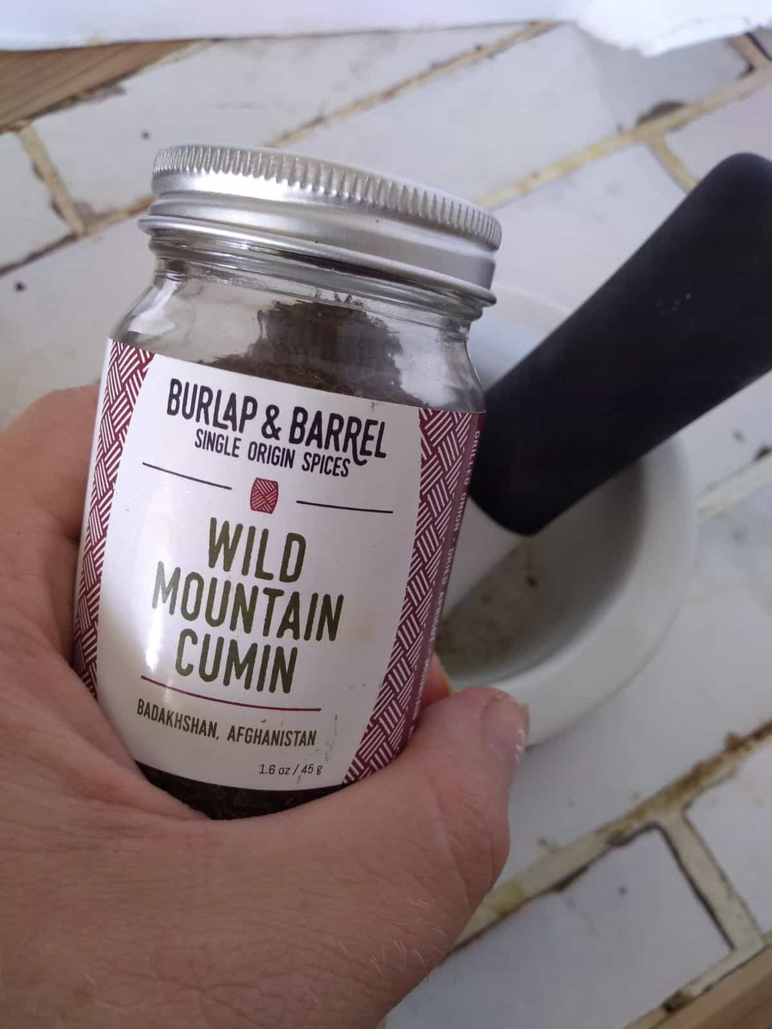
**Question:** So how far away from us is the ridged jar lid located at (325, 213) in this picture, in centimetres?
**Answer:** 17.9 cm

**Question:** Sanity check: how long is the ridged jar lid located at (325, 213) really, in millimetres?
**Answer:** 55 mm

